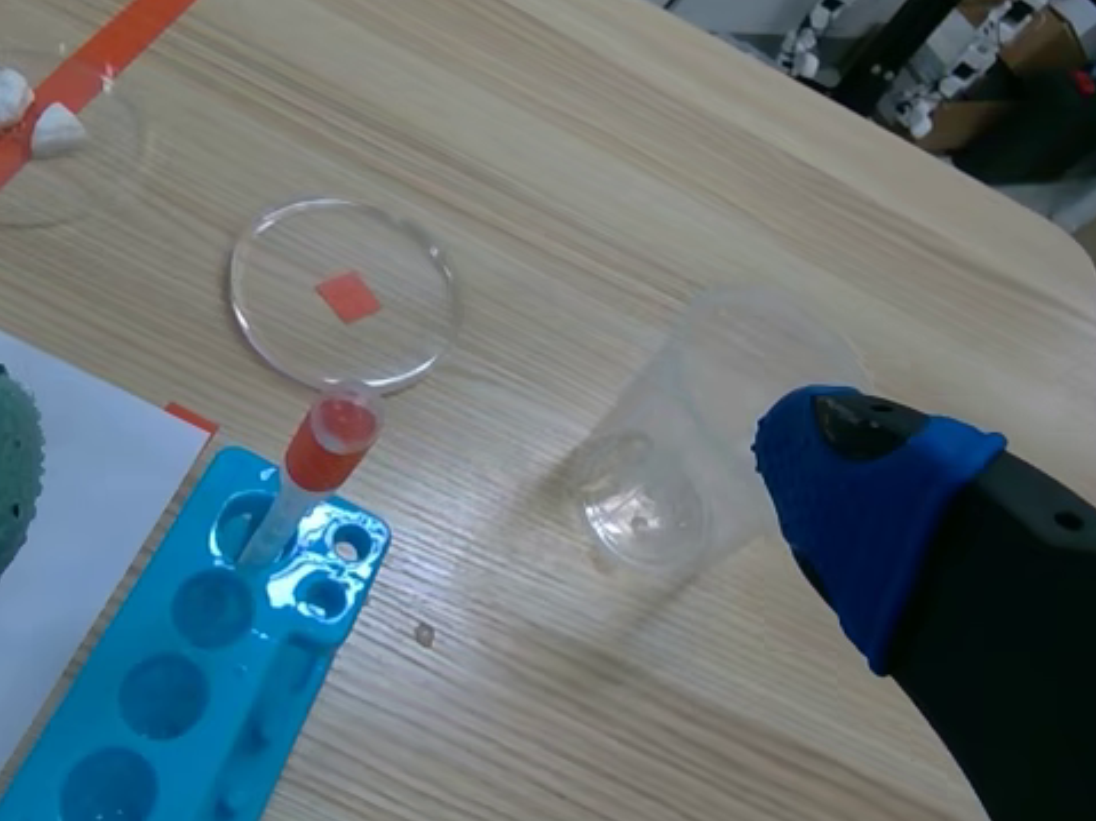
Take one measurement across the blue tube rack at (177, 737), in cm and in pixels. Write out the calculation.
Physical size ≈ 5.4 cm
Edge pixels: (71, 683), (267, 805)
Apparent size = √((267 - 71)² + (805 - 683)²) = 231 px
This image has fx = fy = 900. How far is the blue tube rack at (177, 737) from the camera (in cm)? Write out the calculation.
Depth = focal length · physical size / apparent size = 900 · 5.4 / 231 = 21.0 cm
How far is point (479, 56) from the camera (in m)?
0.433
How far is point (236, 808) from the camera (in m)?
0.206
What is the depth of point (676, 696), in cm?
30.1
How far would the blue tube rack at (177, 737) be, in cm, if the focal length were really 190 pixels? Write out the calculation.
Depth = focal length · physical size / apparent size = 190 · 5.4 / 231 = 4.4 cm
